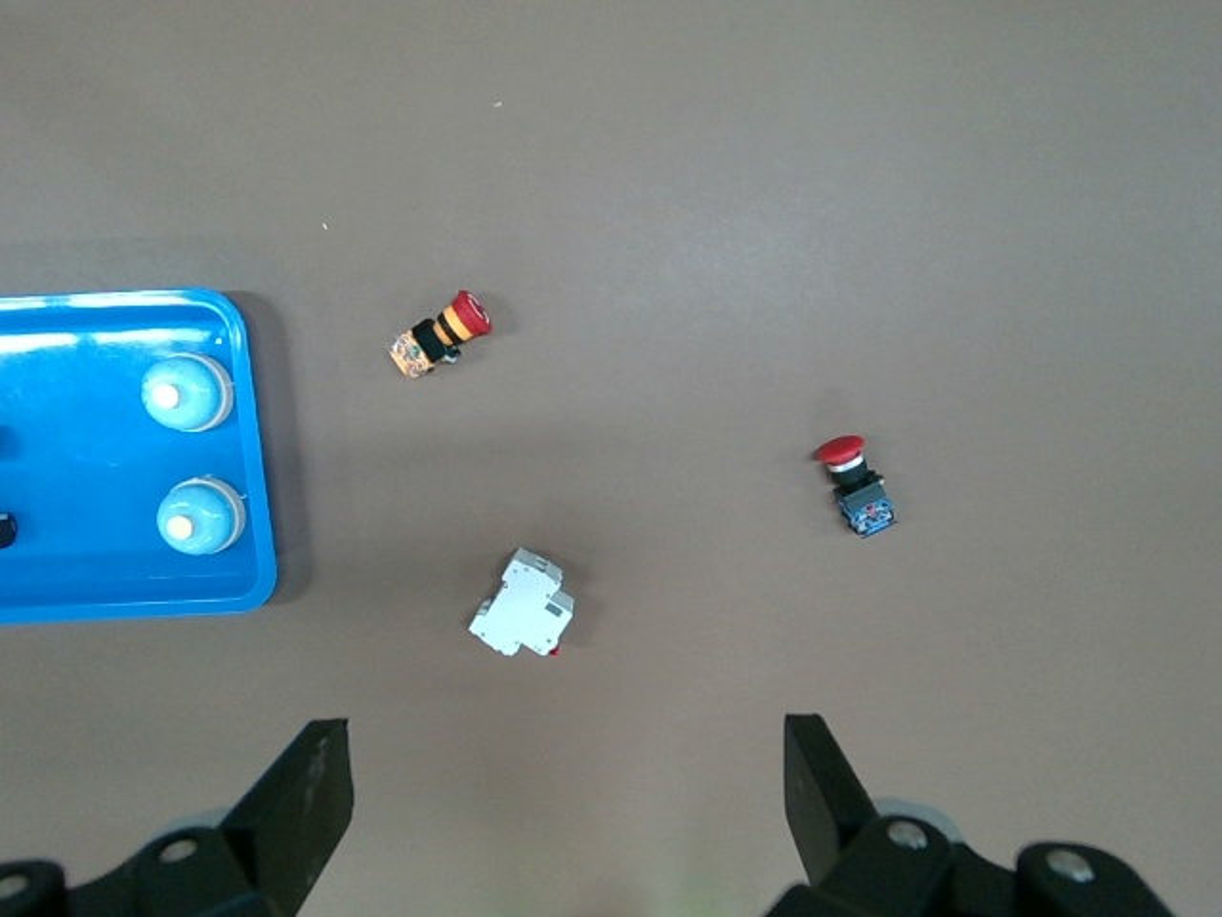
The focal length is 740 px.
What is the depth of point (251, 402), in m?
0.579
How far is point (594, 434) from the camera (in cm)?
61.5
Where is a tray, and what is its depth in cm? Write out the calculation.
Location: (90, 467)
Edges: (126, 293), (139, 616)
Size in the image = √((139 − 126)² + (616 − 293)²) = 323 px
Physical size ≈ 26.2 cm
Distance = focal length × physical size ÷ size in the image = 740 × 26.2 ÷ 323 = 60.0 cm
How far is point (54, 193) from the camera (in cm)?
58.2
